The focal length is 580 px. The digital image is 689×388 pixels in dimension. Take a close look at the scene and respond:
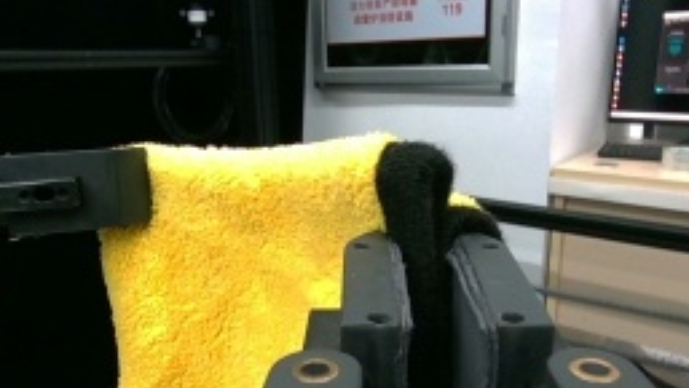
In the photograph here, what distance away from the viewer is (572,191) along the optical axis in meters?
1.369

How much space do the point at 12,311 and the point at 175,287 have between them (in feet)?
5.092

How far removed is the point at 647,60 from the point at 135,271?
174.6cm

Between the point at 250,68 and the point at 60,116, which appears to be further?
the point at 250,68

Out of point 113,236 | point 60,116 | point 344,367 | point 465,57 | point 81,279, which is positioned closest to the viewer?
point 344,367

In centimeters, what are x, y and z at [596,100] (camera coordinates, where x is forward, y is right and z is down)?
(160.9, 70.1, -26.0)

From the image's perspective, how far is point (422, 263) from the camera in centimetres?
9.9

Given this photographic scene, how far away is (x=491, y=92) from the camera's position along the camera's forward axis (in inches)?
57.64

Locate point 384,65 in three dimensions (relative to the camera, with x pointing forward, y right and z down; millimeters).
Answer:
(1641, 113, -353)

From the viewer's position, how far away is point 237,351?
17.3 centimetres

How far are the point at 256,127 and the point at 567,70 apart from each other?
2.646ft

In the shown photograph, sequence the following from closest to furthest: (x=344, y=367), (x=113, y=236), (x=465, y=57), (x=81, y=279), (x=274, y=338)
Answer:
1. (x=344, y=367)
2. (x=274, y=338)
3. (x=113, y=236)
4. (x=465, y=57)
5. (x=81, y=279)

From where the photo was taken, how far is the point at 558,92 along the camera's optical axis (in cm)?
139.5

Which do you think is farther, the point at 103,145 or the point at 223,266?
the point at 103,145

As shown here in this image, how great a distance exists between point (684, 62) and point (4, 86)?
1.664m

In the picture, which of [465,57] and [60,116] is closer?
[60,116]

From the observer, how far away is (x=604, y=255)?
1398 millimetres

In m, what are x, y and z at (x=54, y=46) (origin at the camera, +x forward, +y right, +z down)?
(1.311, -0.623, -0.316)

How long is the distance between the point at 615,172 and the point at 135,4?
1202 millimetres

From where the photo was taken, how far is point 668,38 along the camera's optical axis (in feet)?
5.163

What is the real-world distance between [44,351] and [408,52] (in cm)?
126.6

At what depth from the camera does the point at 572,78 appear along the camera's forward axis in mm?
1443

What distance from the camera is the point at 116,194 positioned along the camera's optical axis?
0.577 ft
